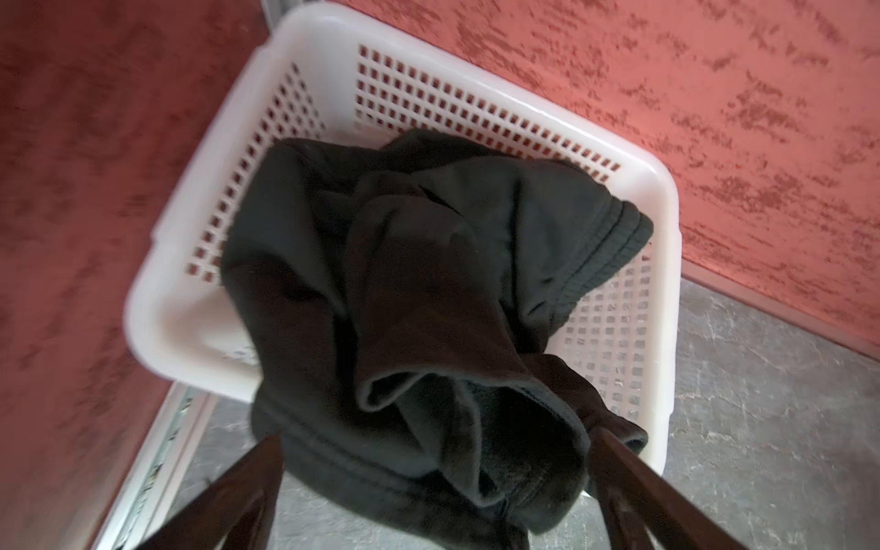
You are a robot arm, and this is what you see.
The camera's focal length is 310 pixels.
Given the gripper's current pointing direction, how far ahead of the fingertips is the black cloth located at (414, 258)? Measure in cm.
12.6

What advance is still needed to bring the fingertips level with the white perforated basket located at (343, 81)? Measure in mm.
248

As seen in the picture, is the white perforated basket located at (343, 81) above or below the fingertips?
above

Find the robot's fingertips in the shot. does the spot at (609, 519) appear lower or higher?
lower

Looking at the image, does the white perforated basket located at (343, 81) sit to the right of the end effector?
no

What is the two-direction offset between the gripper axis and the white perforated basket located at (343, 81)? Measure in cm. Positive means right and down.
(-7.6, -10.6)

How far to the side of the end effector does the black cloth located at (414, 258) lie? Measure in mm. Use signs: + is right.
-13

